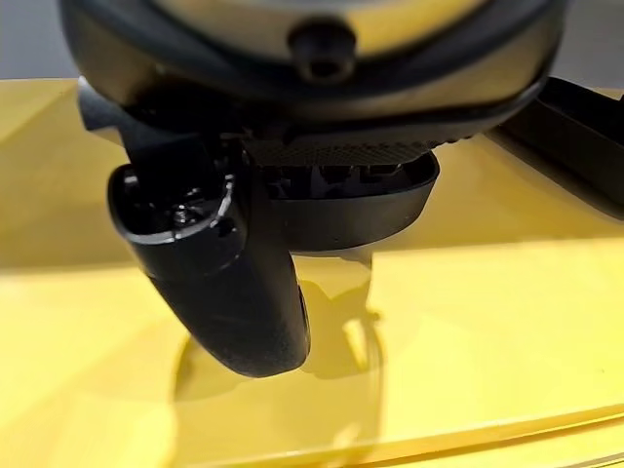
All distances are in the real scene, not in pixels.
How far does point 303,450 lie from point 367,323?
5.4 cm

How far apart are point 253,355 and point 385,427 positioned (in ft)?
0.225

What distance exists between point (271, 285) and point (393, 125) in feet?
0.132

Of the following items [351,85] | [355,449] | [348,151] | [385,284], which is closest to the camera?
[351,85]

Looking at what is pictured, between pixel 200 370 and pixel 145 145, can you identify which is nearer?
pixel 145 145

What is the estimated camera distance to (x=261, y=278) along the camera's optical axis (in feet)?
0.204

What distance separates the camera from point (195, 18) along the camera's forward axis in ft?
0.140

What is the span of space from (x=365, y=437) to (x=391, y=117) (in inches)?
4.19

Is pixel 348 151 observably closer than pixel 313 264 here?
Yes

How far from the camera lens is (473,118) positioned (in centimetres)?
5.5

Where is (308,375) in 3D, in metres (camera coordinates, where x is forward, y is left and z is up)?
(0.117, 0.001, -0.052)

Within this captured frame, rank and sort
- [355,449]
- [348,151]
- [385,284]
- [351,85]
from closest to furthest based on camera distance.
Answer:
[351,85] < [348,151] < [355,449] < [385,284]

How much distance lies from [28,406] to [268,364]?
11.0 centimetres

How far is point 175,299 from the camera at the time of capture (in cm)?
5.8

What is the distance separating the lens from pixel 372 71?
45 mm

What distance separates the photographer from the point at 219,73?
0.151 ft

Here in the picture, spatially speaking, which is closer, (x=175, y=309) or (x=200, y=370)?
(x=175, y=309)

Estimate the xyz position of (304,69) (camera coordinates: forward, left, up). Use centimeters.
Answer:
(4.4, 0.1, 2.6)

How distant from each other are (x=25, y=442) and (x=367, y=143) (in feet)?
0.503

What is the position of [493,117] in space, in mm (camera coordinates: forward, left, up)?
(55, -34, 24)

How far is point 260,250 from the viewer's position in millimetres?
61

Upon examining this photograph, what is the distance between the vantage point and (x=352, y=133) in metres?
0.057

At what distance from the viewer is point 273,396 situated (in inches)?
4.46
